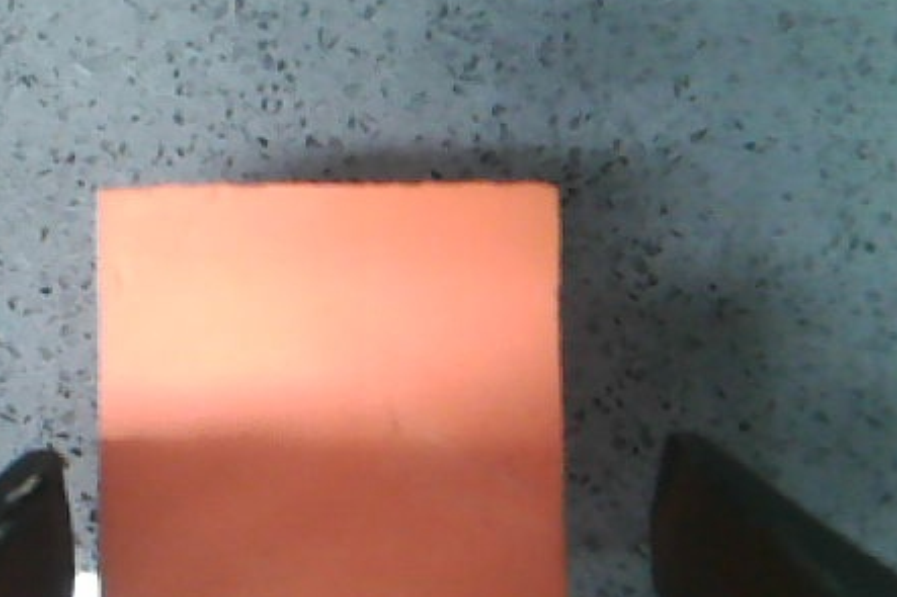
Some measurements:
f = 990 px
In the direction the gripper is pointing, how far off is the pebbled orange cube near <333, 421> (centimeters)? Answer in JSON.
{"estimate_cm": 1}
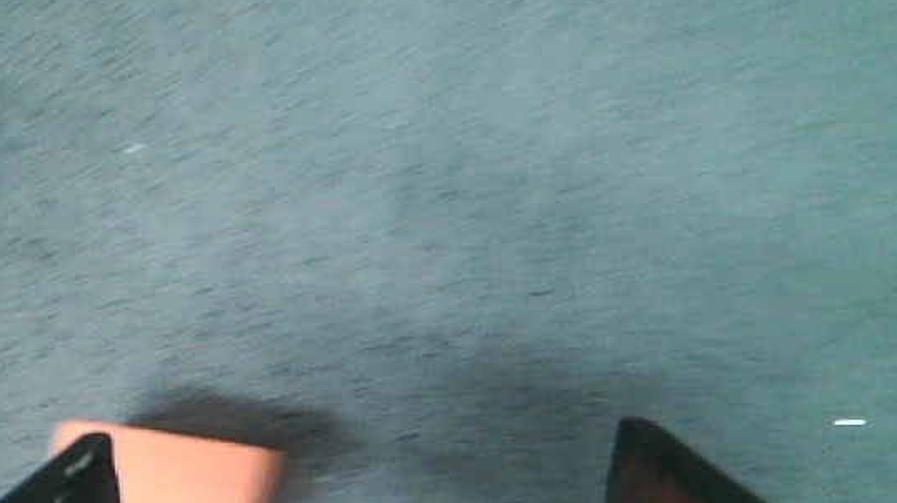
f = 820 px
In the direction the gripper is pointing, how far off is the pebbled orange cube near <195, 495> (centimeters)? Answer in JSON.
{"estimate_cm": 9}
